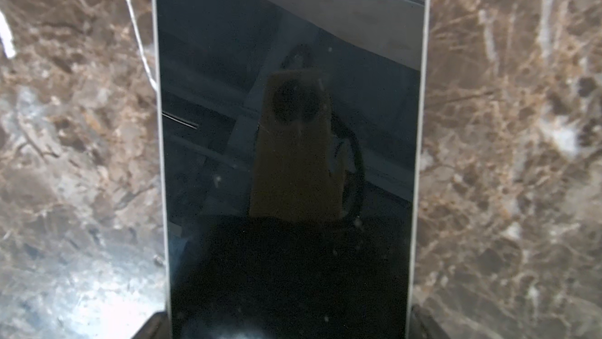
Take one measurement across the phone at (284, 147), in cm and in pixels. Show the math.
Actual size ~ 7.6 cm
Opposite edges: (162, 147), (419, 147)
Size in pixels = 419 - 162 = 257 px
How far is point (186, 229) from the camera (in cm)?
9.1
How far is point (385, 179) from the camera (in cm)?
9.0
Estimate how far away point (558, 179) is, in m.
0.093
